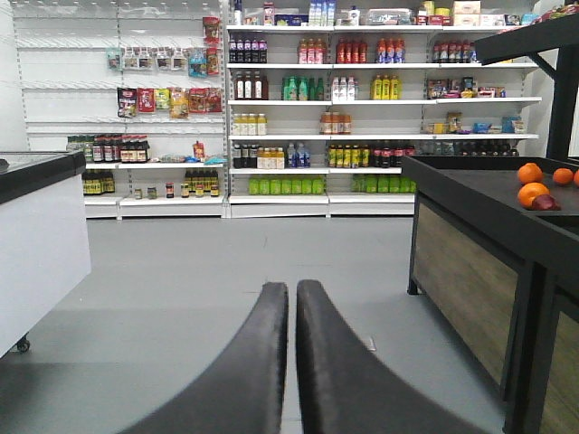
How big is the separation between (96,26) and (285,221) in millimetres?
2335

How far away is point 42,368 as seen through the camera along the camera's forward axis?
69.38 inches

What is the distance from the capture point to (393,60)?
3.789 m

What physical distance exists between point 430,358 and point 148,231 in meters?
2.419

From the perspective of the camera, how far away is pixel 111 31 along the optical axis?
12.819 feet

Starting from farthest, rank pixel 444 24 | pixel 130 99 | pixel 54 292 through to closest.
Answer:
pixel 130 99 > pixel 444 24 > pixel 54 292

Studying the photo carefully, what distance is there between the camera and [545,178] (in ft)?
6.276

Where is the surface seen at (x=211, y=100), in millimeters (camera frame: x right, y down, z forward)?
(-677, -912, 4029)

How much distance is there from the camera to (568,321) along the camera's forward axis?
42.26 inches

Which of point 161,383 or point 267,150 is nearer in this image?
point 161,383

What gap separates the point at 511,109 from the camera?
13.290 ft

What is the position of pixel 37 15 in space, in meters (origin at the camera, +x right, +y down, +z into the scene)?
(-2.123, -1.595, 3.863)

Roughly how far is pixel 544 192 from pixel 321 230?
2222mm

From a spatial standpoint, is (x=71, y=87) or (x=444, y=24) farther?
(x=71, y=87)

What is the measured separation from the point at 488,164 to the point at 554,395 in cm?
126.8

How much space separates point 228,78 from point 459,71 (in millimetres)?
2035

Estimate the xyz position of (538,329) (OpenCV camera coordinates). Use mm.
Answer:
(687, 348, 1230)

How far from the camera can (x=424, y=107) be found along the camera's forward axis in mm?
4050

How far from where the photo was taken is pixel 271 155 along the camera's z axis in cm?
388.7

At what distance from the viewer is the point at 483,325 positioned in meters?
1.560

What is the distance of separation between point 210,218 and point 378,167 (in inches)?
60.95

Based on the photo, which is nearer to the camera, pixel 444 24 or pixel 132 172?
pixel 444 24

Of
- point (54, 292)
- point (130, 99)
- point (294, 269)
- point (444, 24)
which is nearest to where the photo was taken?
point (54, 292)
